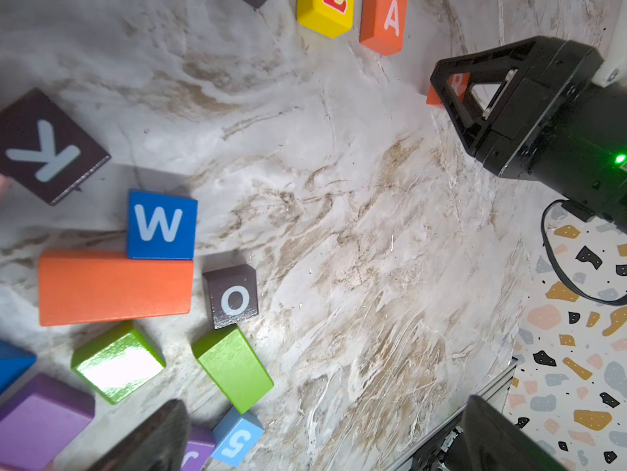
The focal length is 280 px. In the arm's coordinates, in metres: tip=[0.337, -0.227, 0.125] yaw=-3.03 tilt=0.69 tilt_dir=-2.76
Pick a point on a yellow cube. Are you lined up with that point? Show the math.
Yellow cube: at (323, 15)
Going straight down, the gripper lands at: (227, 306)
Gap right in the picture ≈ 0.068 m
Gap up in the picture ≈ 0.151 m
Picture right, in the arm's axes = (cos(yaw), sin(yaw)) = (cos(-3.03), sin(-3.03)) = (-0.994, -0.111)
Picture up, in the arm's axes = (-sin(yaw), cos(yaw)) = (0.111, -0.994)
Move = gap right · picture right + gap up · picture up = 0.068 · (-0.994, -0.111) + 0.151 · (0.111, -0.994) = (-0.051, -0.158) m
New position = tip + move = (0.337, -0.227) + (-0.051, -0.158) = (0.286, -0.385) m
Distance to move = √((-0.051)² + (-0.158)²) = 0.166 m
Lined up (within 0.02 m)? 0.166 ≥ 0.02, so no
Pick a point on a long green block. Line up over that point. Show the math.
Long green block: at (118, 361)
Going straight down, the gripper lands at: (227, 306)
Gap right in the picture ≈ -0.056 m
Gap up in the picture ≈ -0.011 m
Picture right, in the arm's axes = (cos(yaw), sin(yaw)) = (cos(-3.03), sin(-3.03)) = (-0.994, -0.111)
Picture up, in the arm's axes = (-sin(yaw), cos(yaw)) = (0.111, -0.994)
Move = gap right · picture right + gap up · picture up = -0.056 · (-0.994, -0.111) + (-0.011) · (0.111, -0.994) = (0.054, 0.017) m
New position = tip + move = (0.337, -0.227) + (0.054, 0.017) = (0.391, -0.210) m
Distance to move = √(0.054² + 0.017²) = 0.057 m
Lined up before the move (within 0.02 m)? 0.057 ≥ 0.02, so no
